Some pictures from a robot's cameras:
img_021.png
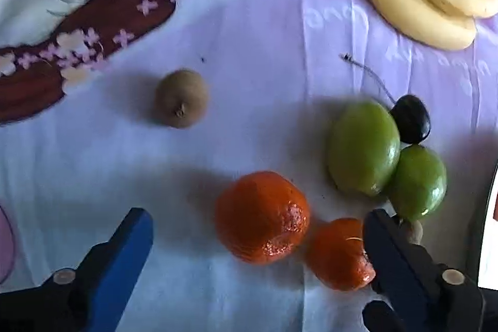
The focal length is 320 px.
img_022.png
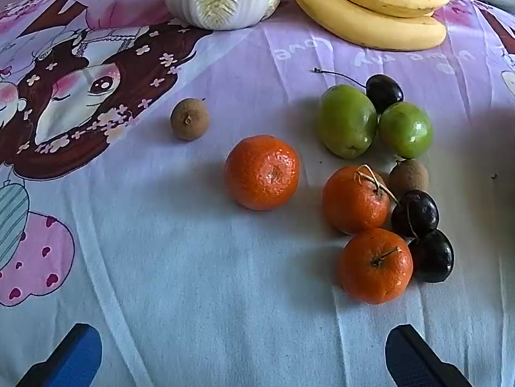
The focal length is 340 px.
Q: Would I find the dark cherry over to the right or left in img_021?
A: Right.
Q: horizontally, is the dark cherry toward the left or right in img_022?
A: Right.
